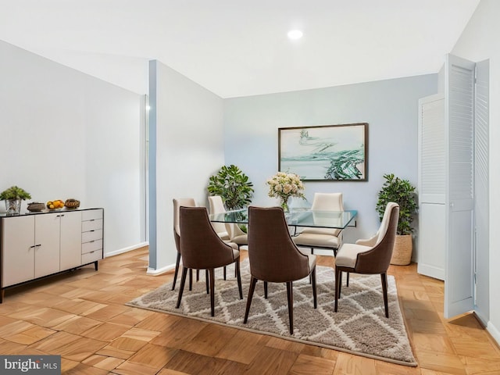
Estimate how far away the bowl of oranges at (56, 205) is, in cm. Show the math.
Endpoints: (46, 205), (64, 203)
True size ≈ 22.6 cm
Size in the image = √((64 - 46)² + (205 - 203)²) = 18 px
Focal length ≈ 300 px
Depth = focal length × true size / size in the image = 300 × 22.6 / 18 = 376.7 cm
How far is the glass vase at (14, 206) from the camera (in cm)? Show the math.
Endpoints: (4, 201), (22, 201)
True size ≈ 19.1 cm
Size in the image = 22 - 4 = 18 px
Depth = focal length × true size / size in the image = 300 × 19.1 / 18 = 318.3 cm
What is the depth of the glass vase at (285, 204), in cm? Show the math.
Endpoints: (285, 197), (285, 212)
True size ≈ 17.3 cm
Size in the image = 212 - 197 = 15 px
Depth = focal length × true size / size in the image = 300 × 17.3 / 15 = 346.0 cm
